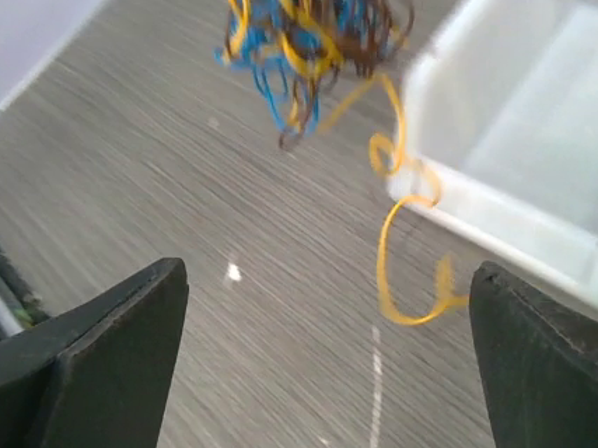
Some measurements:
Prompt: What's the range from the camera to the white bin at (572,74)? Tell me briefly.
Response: About 33.5 cm.

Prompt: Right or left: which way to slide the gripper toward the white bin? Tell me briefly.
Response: Right.

